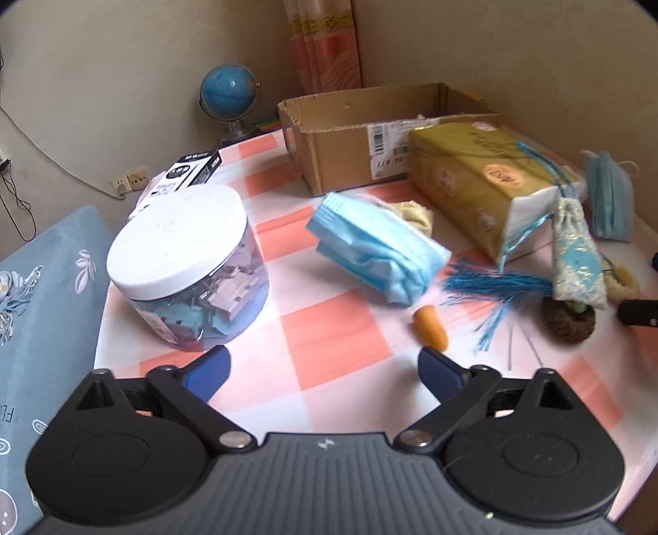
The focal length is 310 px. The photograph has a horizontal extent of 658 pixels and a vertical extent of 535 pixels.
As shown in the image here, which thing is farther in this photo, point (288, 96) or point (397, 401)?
point (288, 96)

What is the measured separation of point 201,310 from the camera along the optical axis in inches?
6.66

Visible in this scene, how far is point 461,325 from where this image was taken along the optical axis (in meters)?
0.173

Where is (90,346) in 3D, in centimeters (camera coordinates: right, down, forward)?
(-51.5, 15.5, 51.5)

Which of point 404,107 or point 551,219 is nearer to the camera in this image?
point 551,219

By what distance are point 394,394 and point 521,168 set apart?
0.586 ft

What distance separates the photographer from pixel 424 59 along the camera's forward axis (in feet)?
1.666

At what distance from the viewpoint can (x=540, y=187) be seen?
164 millimetres

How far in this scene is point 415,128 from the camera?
246mm

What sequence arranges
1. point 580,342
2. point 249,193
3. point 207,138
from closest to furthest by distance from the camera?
point 580,342
point 249,193
point 207,138

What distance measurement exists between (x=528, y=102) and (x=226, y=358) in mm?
502

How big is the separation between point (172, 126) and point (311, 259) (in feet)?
3.788

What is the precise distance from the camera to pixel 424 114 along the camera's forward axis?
37.3cm

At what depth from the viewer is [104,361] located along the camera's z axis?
0.189 m

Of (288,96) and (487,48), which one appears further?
(288,96)

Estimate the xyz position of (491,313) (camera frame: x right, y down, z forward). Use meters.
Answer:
(0.106, 0.024, 0.174)

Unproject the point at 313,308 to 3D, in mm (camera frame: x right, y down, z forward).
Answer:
(-7, 21, 201)

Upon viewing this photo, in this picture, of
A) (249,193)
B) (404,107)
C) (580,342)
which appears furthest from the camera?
(404,107)

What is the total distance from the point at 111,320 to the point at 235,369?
138 mm

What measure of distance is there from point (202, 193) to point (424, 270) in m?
0.154

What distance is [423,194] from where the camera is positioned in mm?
270

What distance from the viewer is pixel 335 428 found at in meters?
0.143

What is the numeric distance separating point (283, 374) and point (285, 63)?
4.100 ft
